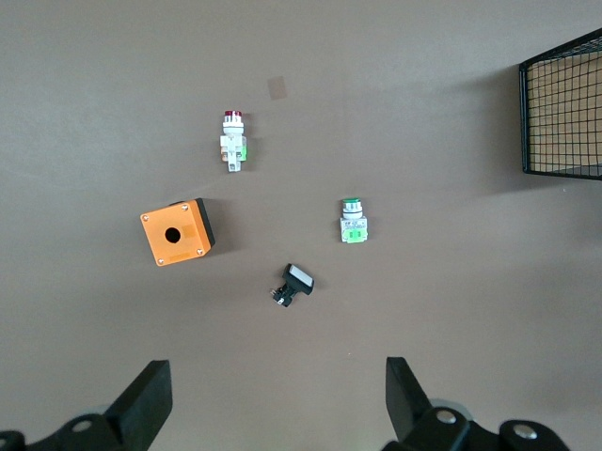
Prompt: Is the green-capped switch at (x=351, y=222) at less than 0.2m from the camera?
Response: no

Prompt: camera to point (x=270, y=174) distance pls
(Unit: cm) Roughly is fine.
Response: about 55cm

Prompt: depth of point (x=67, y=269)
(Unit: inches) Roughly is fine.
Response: about 23in

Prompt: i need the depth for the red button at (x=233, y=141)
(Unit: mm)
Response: about 503mm

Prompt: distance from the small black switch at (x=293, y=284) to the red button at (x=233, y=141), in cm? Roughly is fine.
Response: about 22cm

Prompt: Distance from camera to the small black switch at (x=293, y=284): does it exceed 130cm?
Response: no

